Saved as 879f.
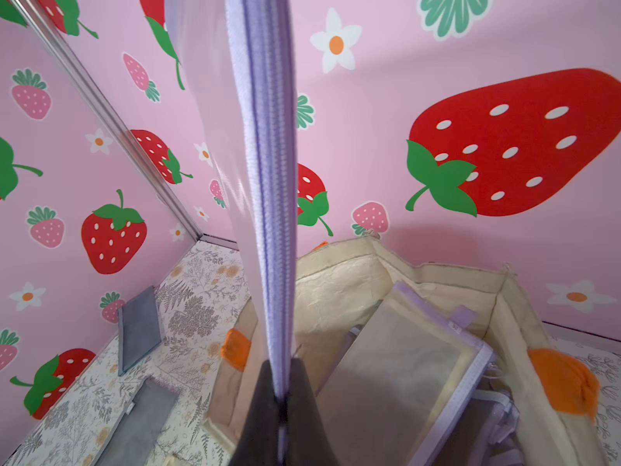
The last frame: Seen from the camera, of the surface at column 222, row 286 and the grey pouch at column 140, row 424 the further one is the surface at column 222, row 286.
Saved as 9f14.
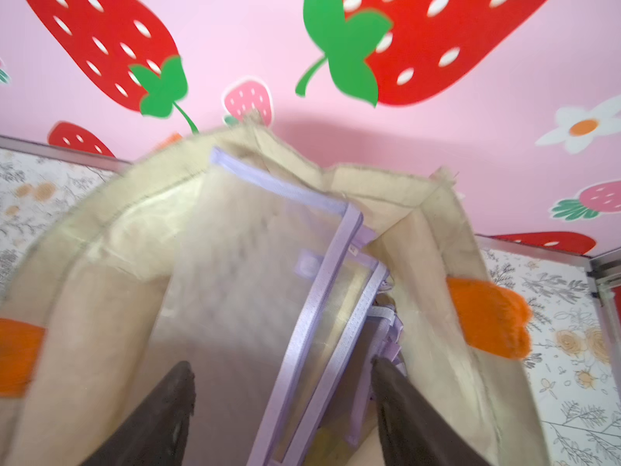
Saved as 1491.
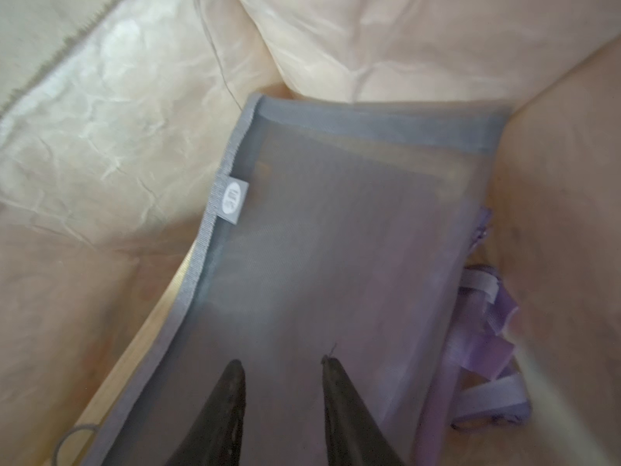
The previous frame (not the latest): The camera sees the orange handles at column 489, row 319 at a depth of 6.1 inches.
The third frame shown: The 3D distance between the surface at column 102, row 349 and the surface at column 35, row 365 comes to 1.4 inches.
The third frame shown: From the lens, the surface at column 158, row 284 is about 7.8 inches away.
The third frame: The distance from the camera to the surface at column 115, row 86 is 4.4 inches.
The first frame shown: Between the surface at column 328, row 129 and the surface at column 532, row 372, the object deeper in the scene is the surface at column 328, row 129.
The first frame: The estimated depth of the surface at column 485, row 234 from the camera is 15.7 inches.
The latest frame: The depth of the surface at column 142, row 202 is 6.8 inches.
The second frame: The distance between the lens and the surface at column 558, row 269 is 16.5 inches.
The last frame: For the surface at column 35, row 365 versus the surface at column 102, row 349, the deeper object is the surface at column 102, row 349.
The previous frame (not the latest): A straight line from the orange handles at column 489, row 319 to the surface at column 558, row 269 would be 14.5 inches long.
